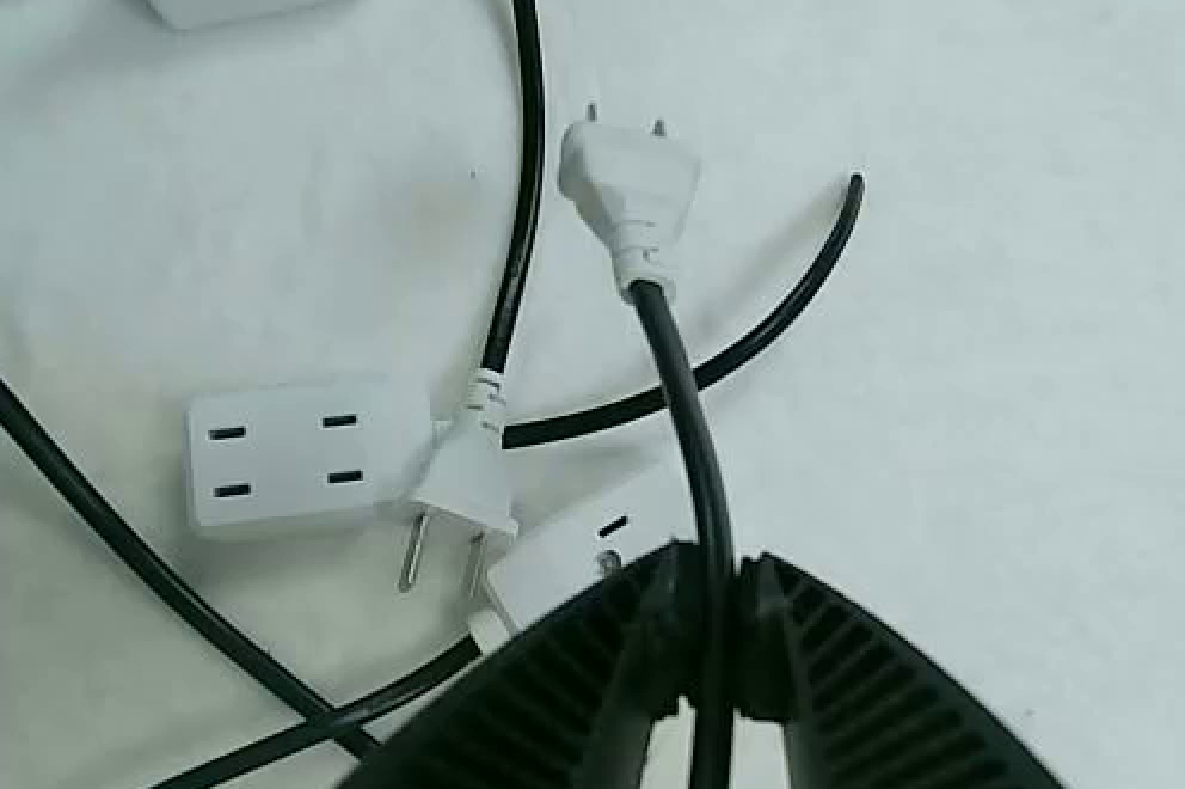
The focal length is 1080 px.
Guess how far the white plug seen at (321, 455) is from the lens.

21.9 centimetres

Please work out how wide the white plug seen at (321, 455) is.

2.9 centimetres

